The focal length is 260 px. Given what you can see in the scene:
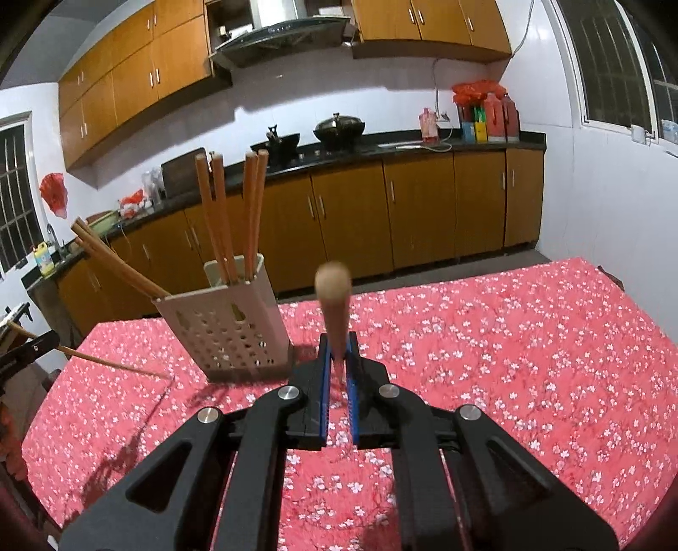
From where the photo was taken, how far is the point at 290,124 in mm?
1599

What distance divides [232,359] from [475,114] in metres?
2.083

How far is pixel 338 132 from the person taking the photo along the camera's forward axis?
1.344 m

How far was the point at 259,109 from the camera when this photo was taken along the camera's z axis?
5.003ft

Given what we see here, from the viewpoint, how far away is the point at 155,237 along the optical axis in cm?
133.7

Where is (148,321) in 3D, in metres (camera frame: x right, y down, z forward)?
(-0.417, 0.100, 0.456)

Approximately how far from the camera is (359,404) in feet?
0.253

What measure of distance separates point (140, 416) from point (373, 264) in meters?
1.401

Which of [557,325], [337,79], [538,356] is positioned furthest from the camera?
[337,79]

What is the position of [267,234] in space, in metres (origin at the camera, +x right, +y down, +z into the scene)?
(-0.392, -0.226, 1.403)

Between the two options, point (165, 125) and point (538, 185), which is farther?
point (165, 125)

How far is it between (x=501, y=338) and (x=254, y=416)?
1.076 ft

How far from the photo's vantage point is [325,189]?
130.5 centimetres

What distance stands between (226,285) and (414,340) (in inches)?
9.29

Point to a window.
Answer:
[615,64]

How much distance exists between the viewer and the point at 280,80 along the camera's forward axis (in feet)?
4.705

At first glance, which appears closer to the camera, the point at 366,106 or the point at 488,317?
the point at 488,317

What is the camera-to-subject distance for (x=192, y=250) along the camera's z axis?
1402mm
